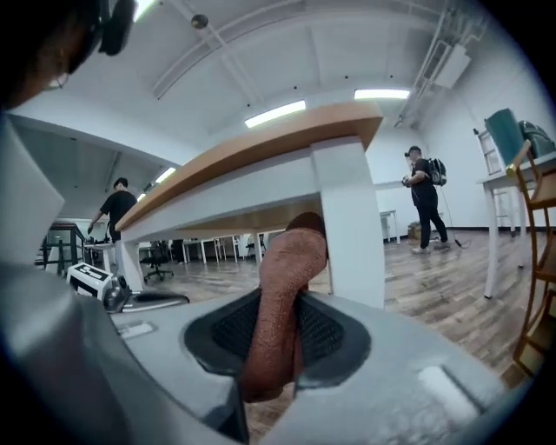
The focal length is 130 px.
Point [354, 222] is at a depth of 10 cm.
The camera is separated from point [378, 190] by 275 cm.
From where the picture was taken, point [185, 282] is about 186 cm away.
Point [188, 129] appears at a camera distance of 210 cm.
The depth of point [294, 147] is 11 cm.
